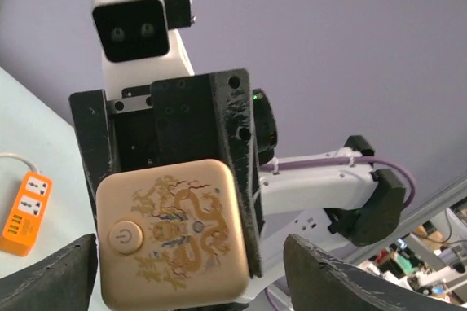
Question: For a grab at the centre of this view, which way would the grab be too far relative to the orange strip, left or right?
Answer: right

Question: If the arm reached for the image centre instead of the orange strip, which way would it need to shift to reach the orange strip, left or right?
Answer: left

